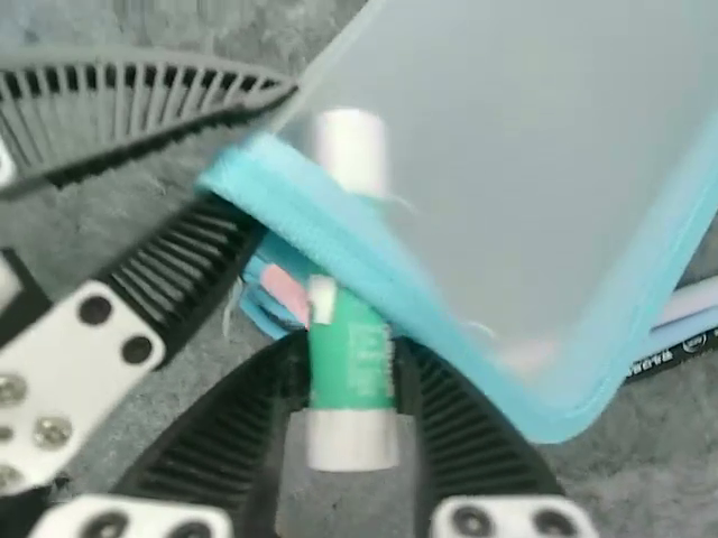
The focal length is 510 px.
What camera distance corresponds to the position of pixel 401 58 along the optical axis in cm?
21.1

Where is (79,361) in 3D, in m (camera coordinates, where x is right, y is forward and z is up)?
(-0.055, 0.102, -0.019)

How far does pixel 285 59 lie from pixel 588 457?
245 millimetres

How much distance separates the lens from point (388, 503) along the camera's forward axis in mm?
269

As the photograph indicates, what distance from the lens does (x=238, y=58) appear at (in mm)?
209

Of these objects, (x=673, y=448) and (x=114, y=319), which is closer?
(x=114, y=319)

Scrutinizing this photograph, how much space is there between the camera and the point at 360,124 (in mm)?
204

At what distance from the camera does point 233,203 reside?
0.15m

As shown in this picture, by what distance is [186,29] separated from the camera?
206mm

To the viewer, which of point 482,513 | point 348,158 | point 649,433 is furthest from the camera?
point 649,433

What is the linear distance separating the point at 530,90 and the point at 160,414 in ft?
0.75

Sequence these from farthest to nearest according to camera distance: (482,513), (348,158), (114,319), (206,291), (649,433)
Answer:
(649,433) > (348,158) > (206,291) > (114,319) > (482,513)

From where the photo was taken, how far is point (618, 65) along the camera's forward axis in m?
0.22

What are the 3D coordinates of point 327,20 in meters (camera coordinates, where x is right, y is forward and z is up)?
(-0.011, 0.207, 0.098)

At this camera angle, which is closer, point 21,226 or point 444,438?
point 444,438

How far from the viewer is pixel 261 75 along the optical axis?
17.4cm

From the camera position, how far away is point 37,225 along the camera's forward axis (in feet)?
0.74

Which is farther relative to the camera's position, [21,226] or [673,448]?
[673,448]

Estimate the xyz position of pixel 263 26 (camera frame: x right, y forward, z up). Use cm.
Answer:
(-3.6, 20.6, 9.6)

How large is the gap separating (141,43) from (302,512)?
237 mm

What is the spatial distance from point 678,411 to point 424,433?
0.747 ft

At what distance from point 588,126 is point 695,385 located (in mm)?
145
